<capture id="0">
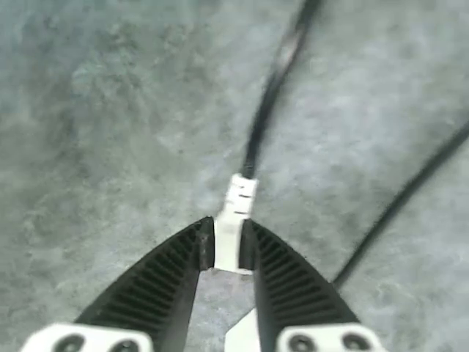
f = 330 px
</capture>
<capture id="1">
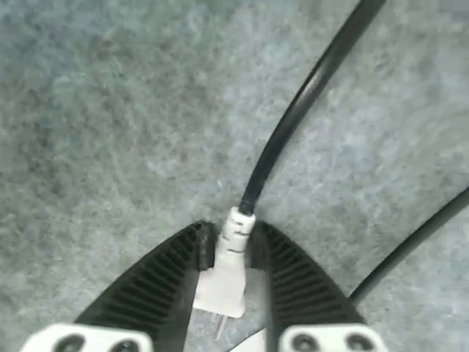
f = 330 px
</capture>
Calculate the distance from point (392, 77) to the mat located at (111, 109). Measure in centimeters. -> Approx. 8.7 cm
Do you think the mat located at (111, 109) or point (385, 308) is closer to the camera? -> The mat located at (111, 109)
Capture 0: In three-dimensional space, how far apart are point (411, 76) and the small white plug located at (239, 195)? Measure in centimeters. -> Approx. 7.6 cm
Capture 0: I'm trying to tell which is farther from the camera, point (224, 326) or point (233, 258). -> Point (224, 326)
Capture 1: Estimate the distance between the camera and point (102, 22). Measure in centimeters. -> Approx. 9.4 cm
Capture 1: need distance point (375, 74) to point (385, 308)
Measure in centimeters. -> Approx. 9.5 cm
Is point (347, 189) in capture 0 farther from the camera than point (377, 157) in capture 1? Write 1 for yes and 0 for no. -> 1
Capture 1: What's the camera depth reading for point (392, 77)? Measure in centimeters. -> Approx. 10.1 cm
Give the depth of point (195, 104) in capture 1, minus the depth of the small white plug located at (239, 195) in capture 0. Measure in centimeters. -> -3.0 cm
